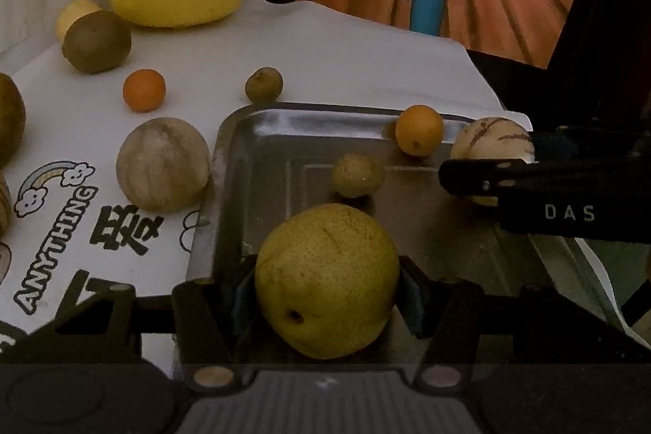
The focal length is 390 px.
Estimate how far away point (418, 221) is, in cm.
21.1
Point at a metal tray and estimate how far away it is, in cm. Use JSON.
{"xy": [276, 155], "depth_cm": 23.9}
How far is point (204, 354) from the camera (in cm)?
6.7
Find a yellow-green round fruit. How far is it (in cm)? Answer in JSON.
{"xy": [328, 266], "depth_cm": 11.3}
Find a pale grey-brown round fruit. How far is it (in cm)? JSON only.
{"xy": [357, 176], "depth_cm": 20.7}
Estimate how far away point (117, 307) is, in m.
0.081
